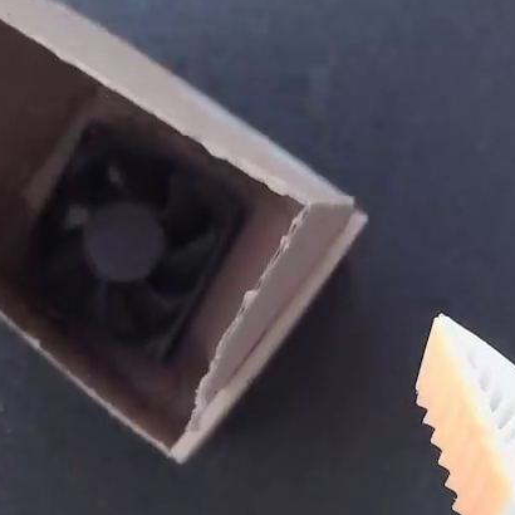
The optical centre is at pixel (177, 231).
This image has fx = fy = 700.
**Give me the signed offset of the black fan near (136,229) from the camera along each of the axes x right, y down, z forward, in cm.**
(-2.1, -0.1, 34.8)

